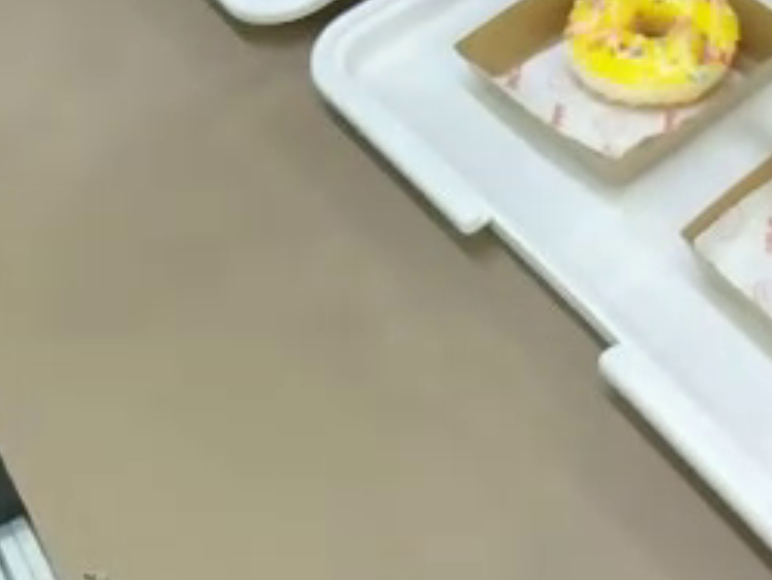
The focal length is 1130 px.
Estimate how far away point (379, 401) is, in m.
0.528
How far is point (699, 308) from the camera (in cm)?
51.3
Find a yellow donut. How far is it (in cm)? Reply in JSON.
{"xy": [655, 38], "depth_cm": 58.0}
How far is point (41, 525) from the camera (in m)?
0.528
